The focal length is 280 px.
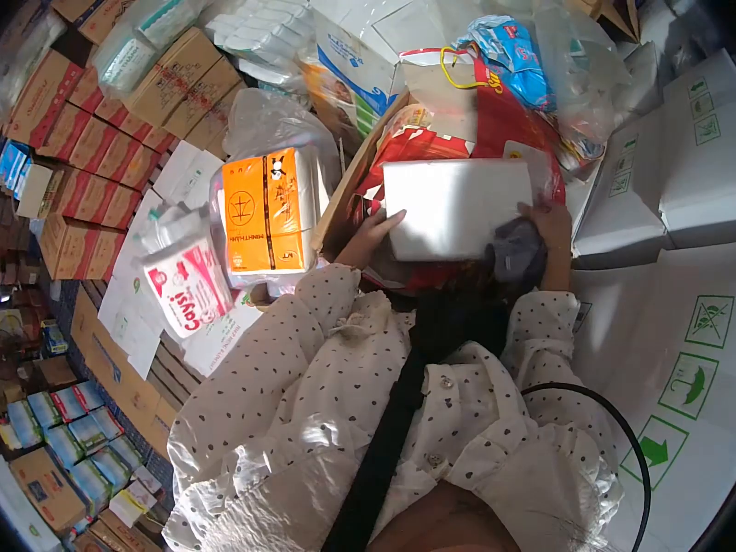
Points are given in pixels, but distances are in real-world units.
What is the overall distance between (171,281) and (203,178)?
108.2 centimetres

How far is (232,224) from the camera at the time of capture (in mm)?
641

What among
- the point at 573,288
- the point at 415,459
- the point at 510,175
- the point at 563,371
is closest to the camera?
the point at 415,459

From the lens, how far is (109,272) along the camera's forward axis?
1446 millimetres

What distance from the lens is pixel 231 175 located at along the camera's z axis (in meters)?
0.624

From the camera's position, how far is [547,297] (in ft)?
1.151

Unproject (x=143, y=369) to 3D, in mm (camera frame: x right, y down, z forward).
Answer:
(-1512, 639, 1377)

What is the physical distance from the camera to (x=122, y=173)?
1.217 meters

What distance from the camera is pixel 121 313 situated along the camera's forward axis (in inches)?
57.35

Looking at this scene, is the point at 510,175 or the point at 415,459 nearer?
the point at 415,459

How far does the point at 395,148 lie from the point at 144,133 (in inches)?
69.64

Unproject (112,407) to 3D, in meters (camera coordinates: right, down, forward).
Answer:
(-2.217, 1.153, 1.473)

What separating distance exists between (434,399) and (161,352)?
1909 mm

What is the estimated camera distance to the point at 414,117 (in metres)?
0.628

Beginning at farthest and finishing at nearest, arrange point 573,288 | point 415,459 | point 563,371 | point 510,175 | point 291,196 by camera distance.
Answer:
point 291,196 → point 510,175 → point 573,288 → point 563,371 → point 415,459

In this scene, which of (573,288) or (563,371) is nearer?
(563,371)

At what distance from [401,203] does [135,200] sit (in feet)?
6.492

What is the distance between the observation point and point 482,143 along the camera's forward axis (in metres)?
0.521

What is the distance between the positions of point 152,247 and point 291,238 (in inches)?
51.28

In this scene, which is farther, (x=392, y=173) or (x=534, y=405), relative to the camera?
(x=392, y=173)

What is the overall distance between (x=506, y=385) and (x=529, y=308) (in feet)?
0.614

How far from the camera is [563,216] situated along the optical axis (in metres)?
0.400

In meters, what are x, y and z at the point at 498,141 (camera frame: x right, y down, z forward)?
(0.277, -0.283, 0.503)
